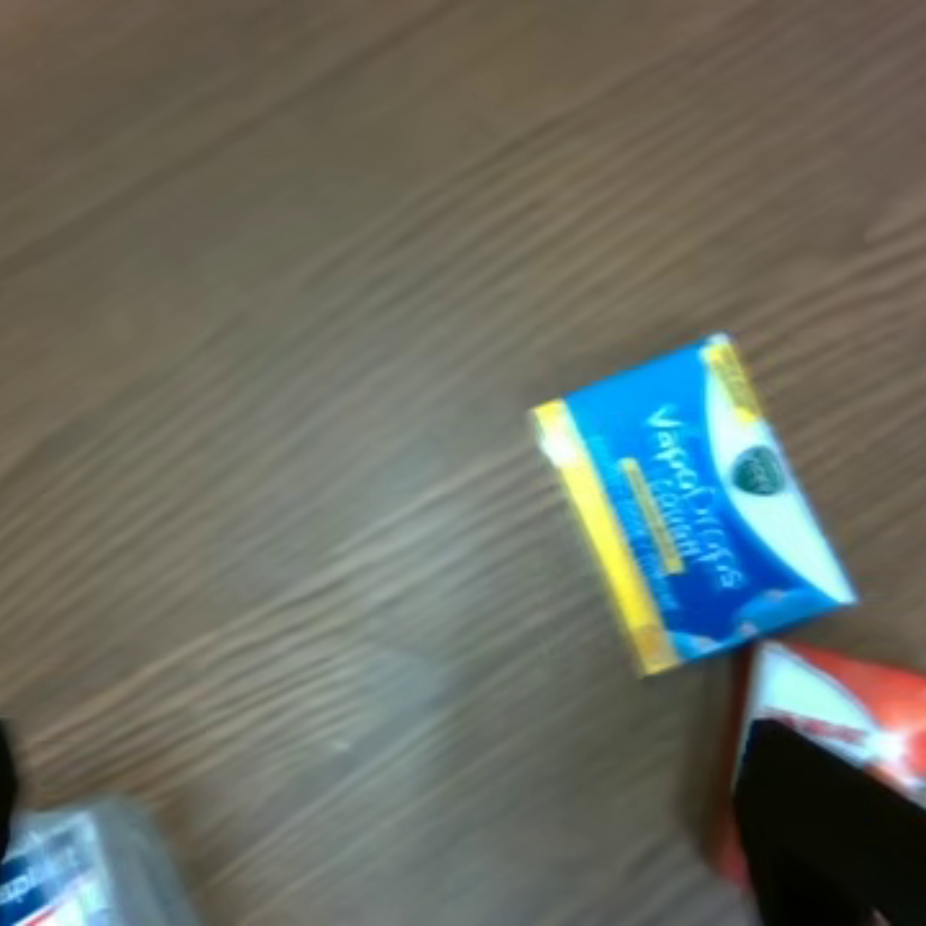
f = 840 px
Along the line the hand is pointing, how far ahead of the fingertips does the blue box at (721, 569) lie? I need it in meters. No need to be exact. Format: JSON
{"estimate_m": 0.20}
The red packet closer than 0.7 metres to the fingertips? Format: JSON
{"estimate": true}
how far left-right is the blue box relative to the hand
I need it in meters. No need to be exact. Format: JSON Count left as positive.
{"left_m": -0.13}
